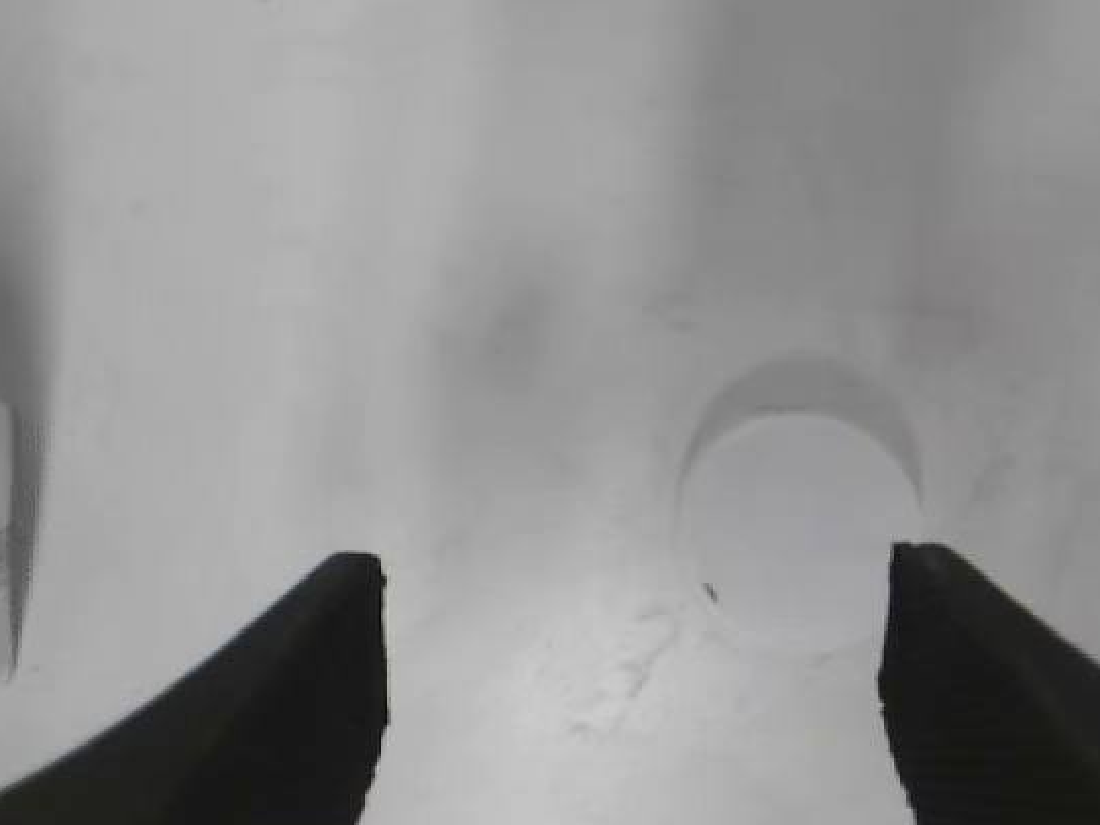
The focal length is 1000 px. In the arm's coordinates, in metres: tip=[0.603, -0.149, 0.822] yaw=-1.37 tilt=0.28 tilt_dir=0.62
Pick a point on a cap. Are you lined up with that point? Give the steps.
Cap: pixel (797, 500)
Spot straight below the gripper: (658, 542)
Gap right in the image ≈ 0.021 m
Gap up in the image ≈ 0.007 m
Image right, in the arm's axes = (cos(yaw), sin(yaw)) = (cos(-1.37), sin(-1.37)) = (0.199, -0.980)
Image up, in the arm's axes = (-sin(yaw), cos(yaw)) = (0.980, 0.199)
Move = gap right × image right + gap up × image up = 0.021 × (0.199, -0.980) + 0.007 × (0.980, 0.199) = (0.011, -0.019) m
Target = tip + move = (0.603, -0.149) + (0.011, -0.019) = (0.614, -0.168) m
Length of the move = √(0.011² + (-0.019)²) = 0.022 m
Lined up (within 0.02 m)? 0.022 ≥ 0.02, so no
